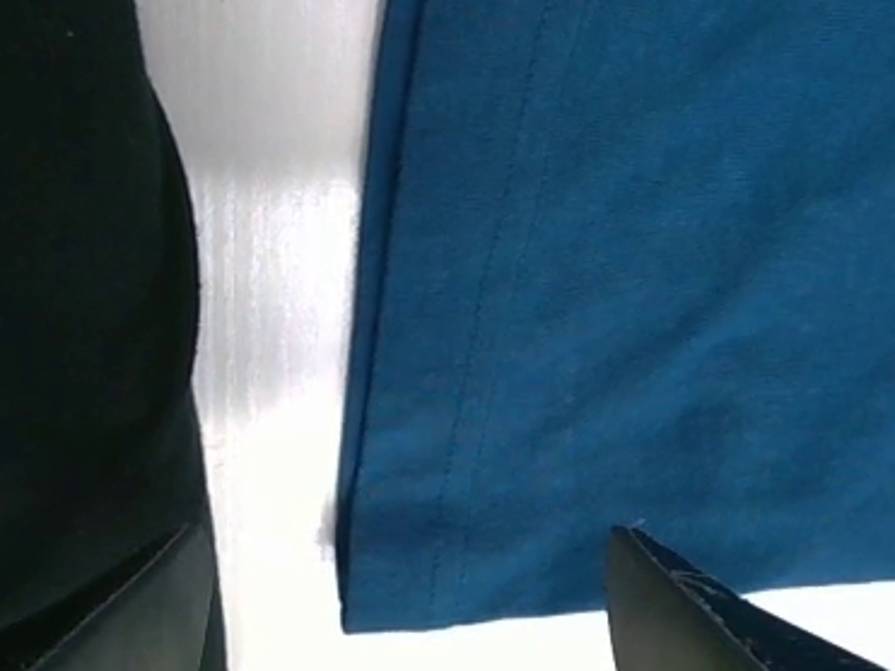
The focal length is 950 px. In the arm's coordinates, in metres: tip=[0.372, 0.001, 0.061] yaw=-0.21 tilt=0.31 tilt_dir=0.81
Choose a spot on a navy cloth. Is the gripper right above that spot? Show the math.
Navy cloth: pixel (770, 252)
Where the gripper would land: (367, 389)
Gap right in the picture ≈ 0.078 m
Gap up in the picture ≈ 0.025 m
Picture right, in the arm's axes = (cos(yaw), sin(yaw)) = (cos(-0.21), sin(-0.21)) = (0.978, -0.208)
Picture up, in the arm's axes = (-sin(yaw), cos(yaw)) = (0.208, 0.978)
Move = gap right × picture right + gap up × picture up = 0.078 × (0.978, -0.208) + 0.025 × (0.208, 0.978) = (0.081, 0.008) m
Target = tip + move = (0.372, 0.001) + (0.081, 0.008) = (0.453, 0.009) m
Distance to move = √(0.081² + 0.008²) = 0.081 m
Lined up (within 0.02 m)? 0.081 ≥ 0.02, so no
